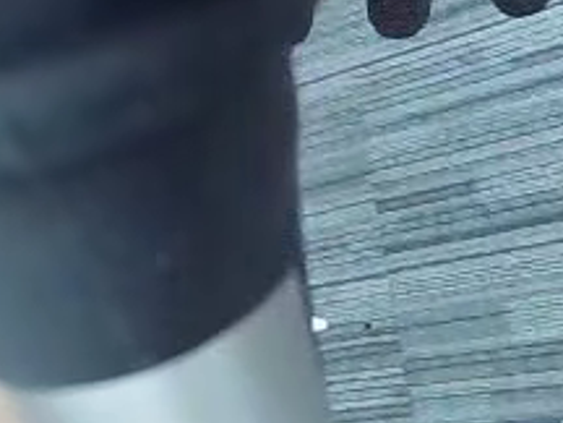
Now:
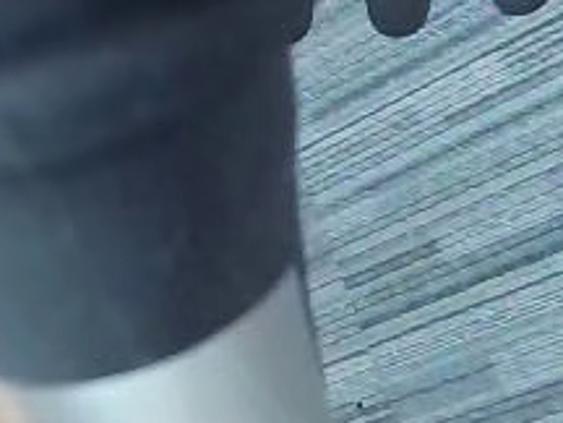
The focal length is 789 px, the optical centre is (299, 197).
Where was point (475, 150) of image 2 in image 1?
[535, 97]
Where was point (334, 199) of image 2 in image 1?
[383, 122]
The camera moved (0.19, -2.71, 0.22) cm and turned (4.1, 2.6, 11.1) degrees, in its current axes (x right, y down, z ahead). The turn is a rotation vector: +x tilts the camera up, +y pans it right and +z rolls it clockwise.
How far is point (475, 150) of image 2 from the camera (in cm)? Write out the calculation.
In image 1: (535, 97)
Lens distortion: small
Corrected for the turn = (535, 97) rotated by (-4.1, -2.6, -11.1) degrees = (477, 115)
Shift in y = 115 - 150 = -35 px
Pixels from centre = 115 - 197 = -82 px
Depth = (focal length * move down - pixels from centre * move ahead) / shift = (789 * (-2.71) - (-82) * 0.22) / (-35) = (-2138.19 - (-18.04)) / (-35) = -2120.15 / (-35) = 60.6 cm
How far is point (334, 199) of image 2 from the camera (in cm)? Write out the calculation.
In image 1: (383, 122)
Lens distortion: small
Corrected for the turn = (383, 122) rotated by (-4.1, -2.6, -11.1) degrees = (336, 167)
Shift in y = 167 - 199 = -32 px
Pixels from centre = 167 - 197 = -30 px
Depth = (focal length * move down - pixels from centre * move ahead) / shift = (789 * (-2.71) - (-30) * 0.22) / (-32) = (-2138.19 - (-6.6)) / (-32) = -2131.59 / (-32) = 66.6 cm
